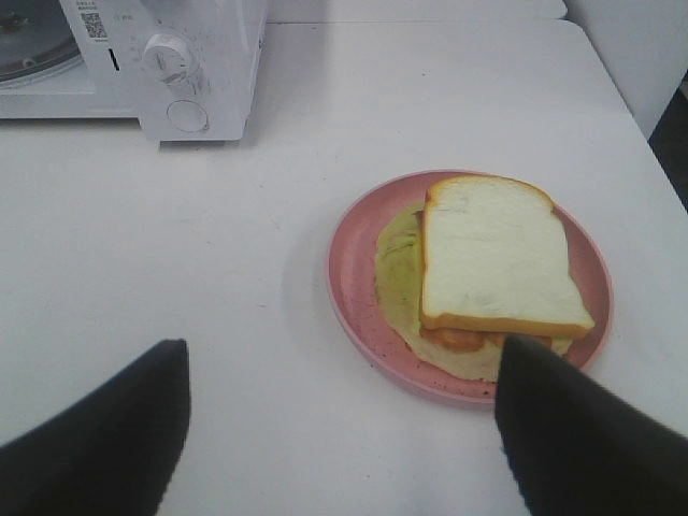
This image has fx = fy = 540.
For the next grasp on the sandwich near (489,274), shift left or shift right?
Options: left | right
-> right
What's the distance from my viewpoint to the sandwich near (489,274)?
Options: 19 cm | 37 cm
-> 37 cm
